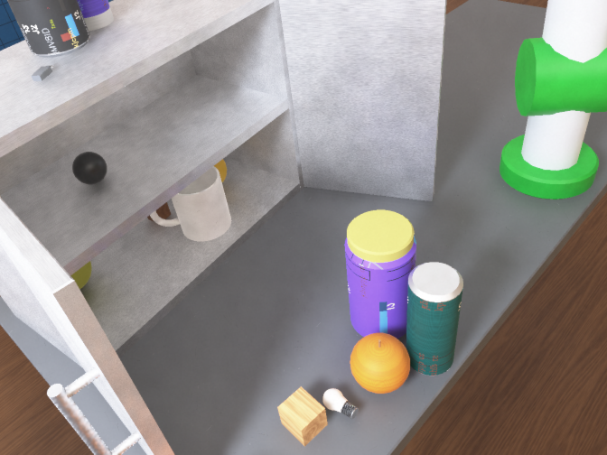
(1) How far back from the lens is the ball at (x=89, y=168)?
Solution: 63.3 cm
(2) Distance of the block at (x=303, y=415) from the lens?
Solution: 54.5 cm
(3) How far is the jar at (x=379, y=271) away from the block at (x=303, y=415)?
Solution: 16.6 cm
